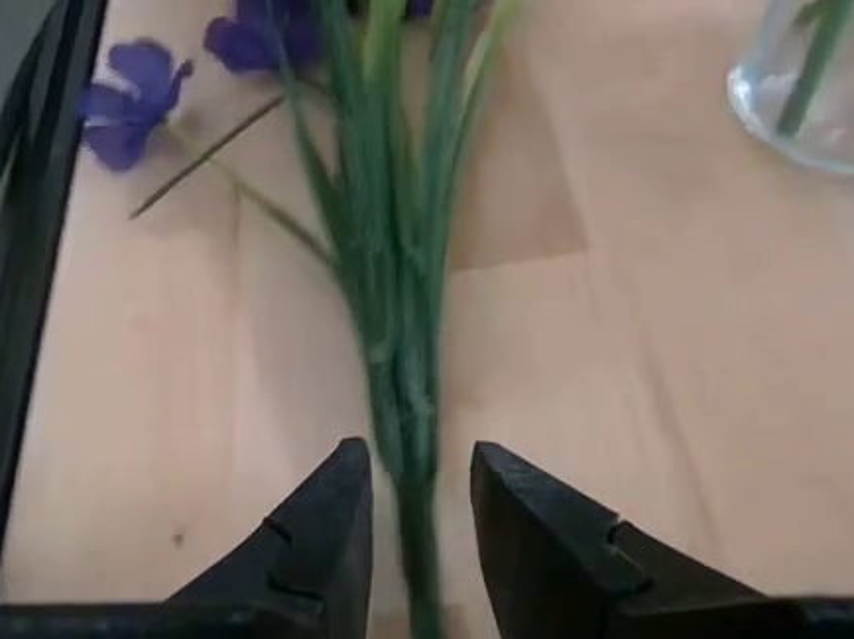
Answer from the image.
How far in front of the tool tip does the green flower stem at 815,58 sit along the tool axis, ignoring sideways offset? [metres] 0.054 metres
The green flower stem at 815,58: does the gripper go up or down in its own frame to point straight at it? up
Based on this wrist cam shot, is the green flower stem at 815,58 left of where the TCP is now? no
